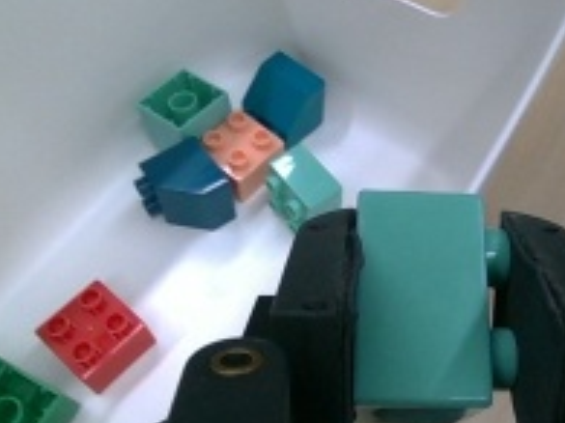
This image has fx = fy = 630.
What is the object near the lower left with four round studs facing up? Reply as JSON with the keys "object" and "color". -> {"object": "toy building block", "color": "red"}
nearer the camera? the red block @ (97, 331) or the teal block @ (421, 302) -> the teal block
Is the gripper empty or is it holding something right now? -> The gripper is closed around a block and holding it.
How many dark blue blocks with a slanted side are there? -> Two blocks
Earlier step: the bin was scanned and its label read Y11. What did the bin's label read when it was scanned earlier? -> It read Y11
